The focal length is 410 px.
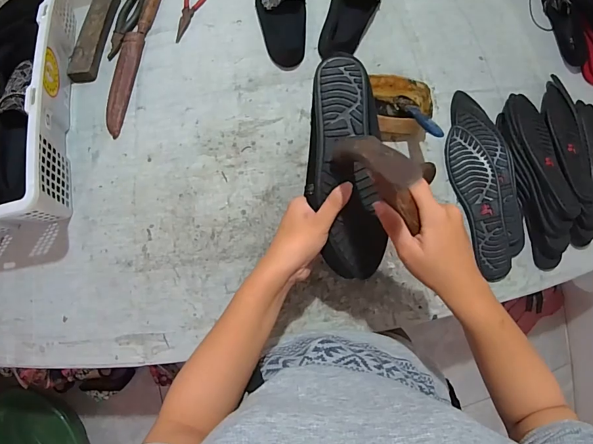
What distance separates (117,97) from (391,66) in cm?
46.9

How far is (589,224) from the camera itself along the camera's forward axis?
21.51 inches

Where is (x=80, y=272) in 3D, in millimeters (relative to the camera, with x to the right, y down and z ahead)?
(-332, 84, 556)

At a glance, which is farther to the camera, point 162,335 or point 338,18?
point 338,18

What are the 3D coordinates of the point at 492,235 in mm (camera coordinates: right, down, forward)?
(297, 25, 566)

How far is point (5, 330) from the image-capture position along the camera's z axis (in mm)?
522

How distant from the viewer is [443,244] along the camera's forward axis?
0.334 metres

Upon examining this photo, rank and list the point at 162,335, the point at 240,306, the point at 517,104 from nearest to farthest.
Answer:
the point at 240,306 → the point at 162,335 → the point at 517,104

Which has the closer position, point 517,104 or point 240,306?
point 240,306

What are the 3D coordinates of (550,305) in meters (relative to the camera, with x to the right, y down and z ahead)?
(0.920, 0.330, 1.247)

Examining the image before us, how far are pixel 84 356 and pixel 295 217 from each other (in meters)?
0.396

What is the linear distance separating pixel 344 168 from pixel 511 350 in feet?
0.824

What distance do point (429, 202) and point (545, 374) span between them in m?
0.217

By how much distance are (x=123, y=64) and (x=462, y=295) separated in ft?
2.019

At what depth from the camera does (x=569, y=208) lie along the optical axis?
52.6cm

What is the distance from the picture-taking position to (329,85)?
414 mm

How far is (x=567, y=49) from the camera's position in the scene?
2.137 feet

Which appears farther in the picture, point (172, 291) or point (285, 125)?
point (285, 125)

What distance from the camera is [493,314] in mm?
331

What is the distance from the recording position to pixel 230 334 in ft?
1.247

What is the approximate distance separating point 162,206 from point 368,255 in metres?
0.321

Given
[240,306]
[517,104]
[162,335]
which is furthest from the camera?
[517,104]

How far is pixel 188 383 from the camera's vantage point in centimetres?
37.1
